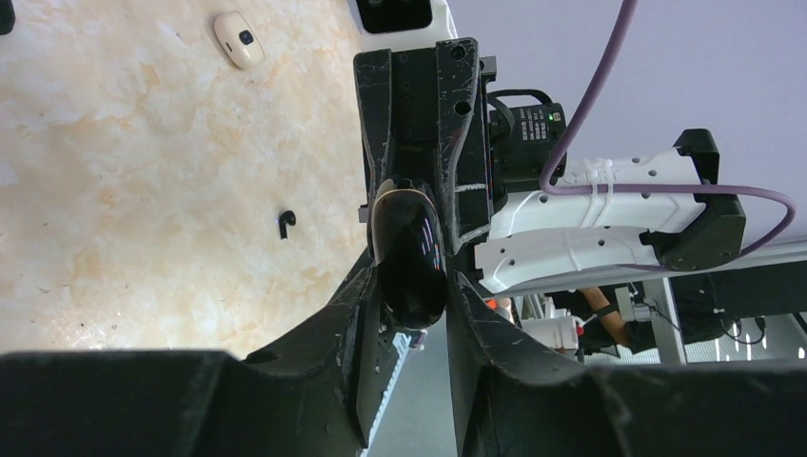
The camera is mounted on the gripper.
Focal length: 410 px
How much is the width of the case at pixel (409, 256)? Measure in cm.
2.4
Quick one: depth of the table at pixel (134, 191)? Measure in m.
0.303
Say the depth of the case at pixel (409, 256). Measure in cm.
13.1
